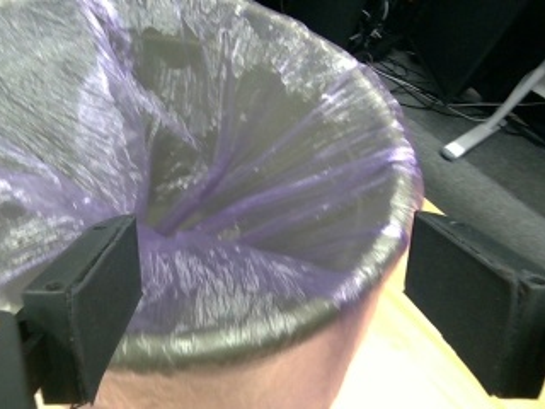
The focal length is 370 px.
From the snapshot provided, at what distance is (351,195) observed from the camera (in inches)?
6.85

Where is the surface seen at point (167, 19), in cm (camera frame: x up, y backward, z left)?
(10.8, -21.0, 6.1)

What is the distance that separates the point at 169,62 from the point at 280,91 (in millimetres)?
68

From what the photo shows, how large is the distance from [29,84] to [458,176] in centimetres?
164.5

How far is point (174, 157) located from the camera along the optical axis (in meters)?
0.22

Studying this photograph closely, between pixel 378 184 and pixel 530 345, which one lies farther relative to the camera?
pixel 378 184

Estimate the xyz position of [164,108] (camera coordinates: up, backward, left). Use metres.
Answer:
(0.057, -0.214, 0.064)

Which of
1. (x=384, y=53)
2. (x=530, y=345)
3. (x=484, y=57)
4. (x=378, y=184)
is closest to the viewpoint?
(x=530, y=345)

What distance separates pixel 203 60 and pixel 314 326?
16.6cm

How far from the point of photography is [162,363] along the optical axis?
0.308ft

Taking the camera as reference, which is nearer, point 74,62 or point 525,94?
point 74,62

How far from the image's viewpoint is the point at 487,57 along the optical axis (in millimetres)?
1513

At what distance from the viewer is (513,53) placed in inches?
65.46

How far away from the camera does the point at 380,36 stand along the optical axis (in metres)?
1.85

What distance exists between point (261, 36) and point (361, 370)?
26.9 cm

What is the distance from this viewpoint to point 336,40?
5.227 feet

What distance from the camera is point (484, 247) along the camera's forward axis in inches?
3.16
